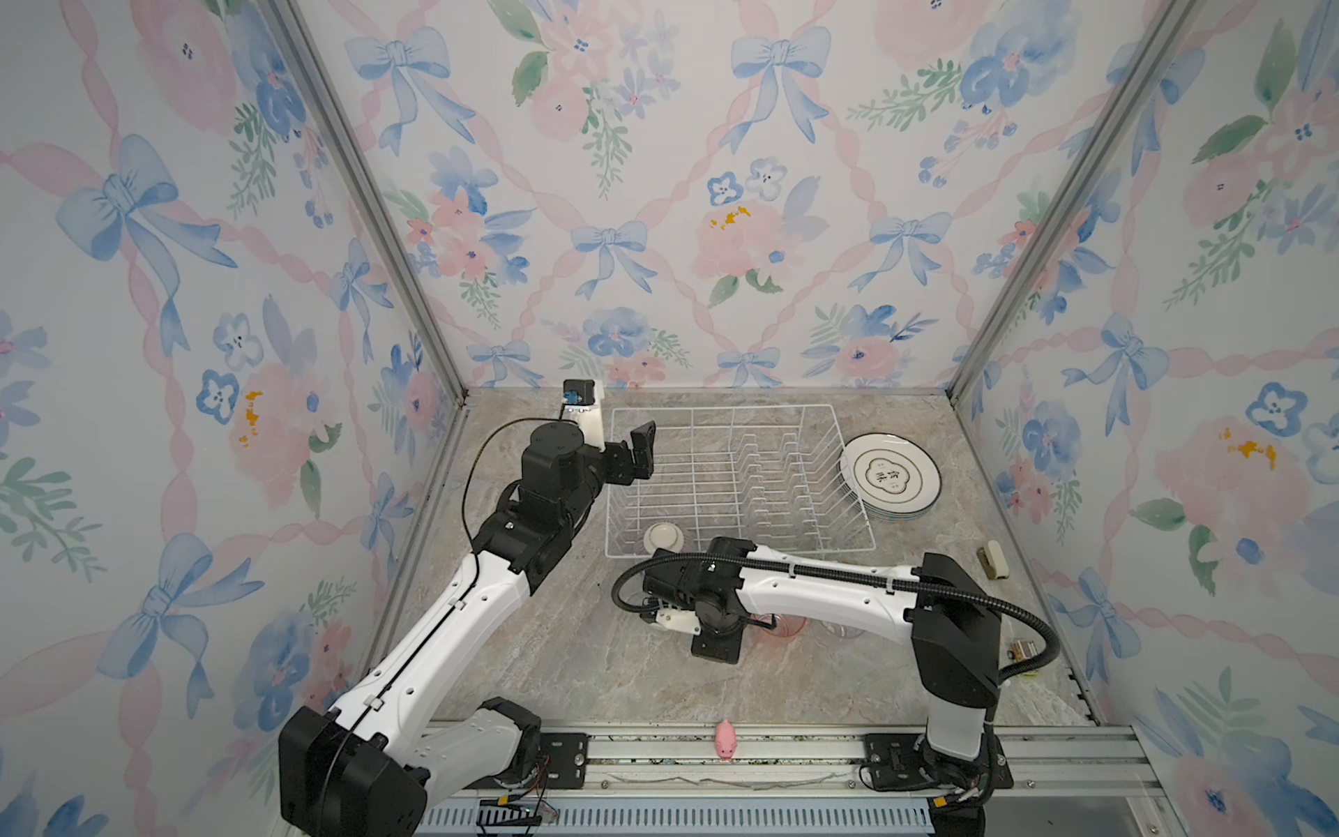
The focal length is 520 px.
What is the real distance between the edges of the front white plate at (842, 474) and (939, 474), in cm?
19.4
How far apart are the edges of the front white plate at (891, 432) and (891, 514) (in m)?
0.189
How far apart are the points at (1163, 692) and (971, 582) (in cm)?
51.3
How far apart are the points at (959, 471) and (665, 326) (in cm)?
69.3
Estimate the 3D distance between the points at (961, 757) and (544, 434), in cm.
62.1
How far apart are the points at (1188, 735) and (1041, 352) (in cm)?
63.9
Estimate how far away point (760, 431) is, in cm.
116.2
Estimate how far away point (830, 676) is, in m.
0.837
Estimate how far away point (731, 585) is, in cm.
56.0
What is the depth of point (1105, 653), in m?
0.835
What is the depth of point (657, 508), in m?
1.034
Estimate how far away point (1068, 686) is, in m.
0.828
